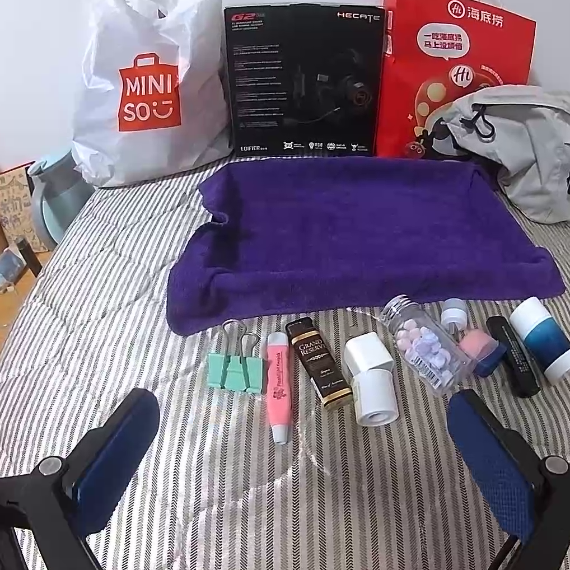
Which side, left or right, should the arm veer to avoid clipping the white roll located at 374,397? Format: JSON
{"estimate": "left"}
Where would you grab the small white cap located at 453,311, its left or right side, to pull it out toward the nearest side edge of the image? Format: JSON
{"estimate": "right"}
